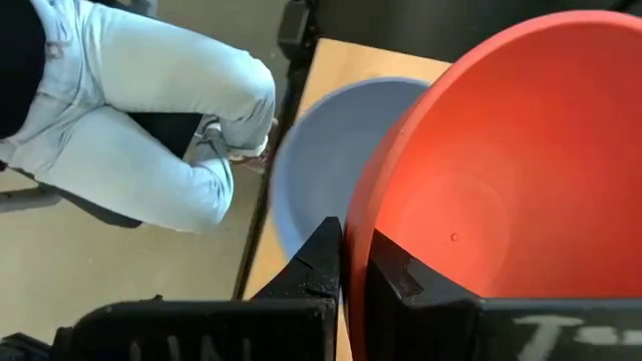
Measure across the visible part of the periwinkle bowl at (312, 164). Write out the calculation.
Actual size ≈ 12.1 cm
Opposite edges: (278, 239), (378, 78)
Size in the image = √((378 − 278)² + (239 − 78)²) = 190 px
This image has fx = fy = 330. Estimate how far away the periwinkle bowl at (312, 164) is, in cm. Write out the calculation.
Distance from the camera = focal length × actual size ÷ size in the image = 330 × 12.1 ÷ 190 = 21.0 cm
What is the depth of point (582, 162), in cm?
13.6
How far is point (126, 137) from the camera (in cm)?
62.5
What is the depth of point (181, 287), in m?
1.14
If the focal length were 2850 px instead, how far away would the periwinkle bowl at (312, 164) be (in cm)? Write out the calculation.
Distance from the camera = focal length × actual size ÷ size in the image = 2850 × 12.1 ÷ 190 = 181.5 cm
